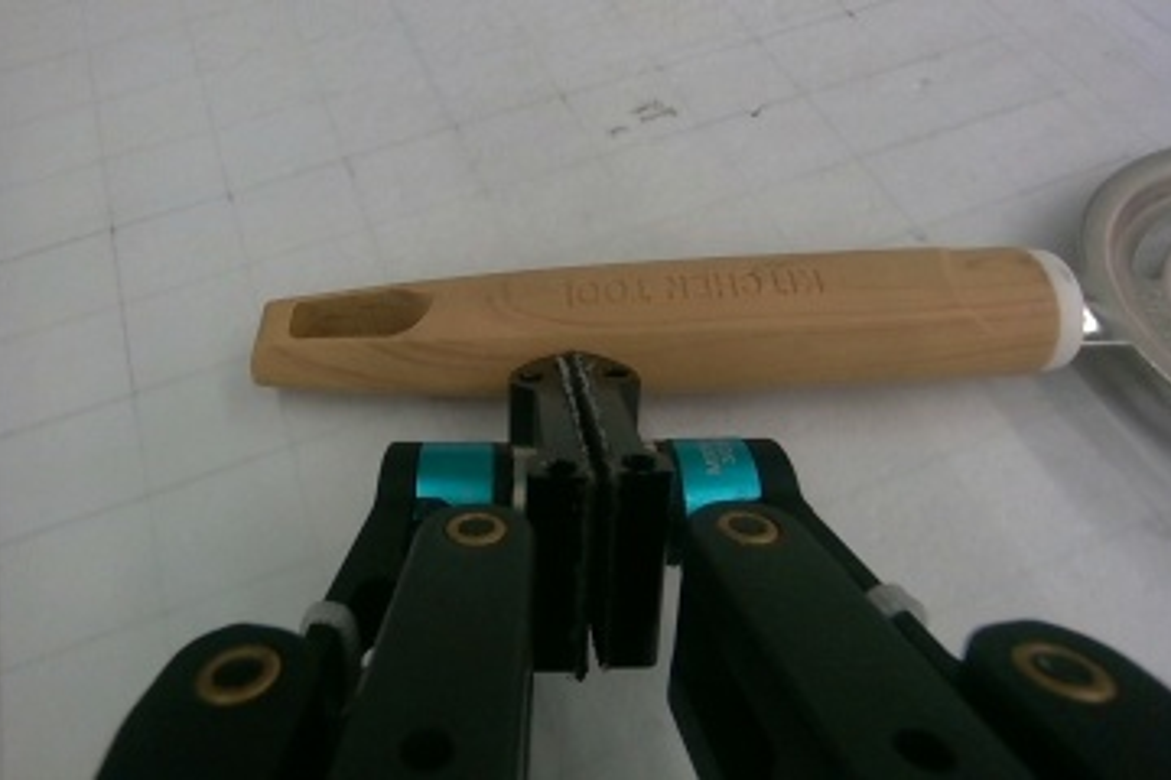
At full length, the wooden handle measures close to 128 mm.
The width across the wooden handle works out to 20 mm.
The estimated depth of the wooden handle from the camera is 107 mm.
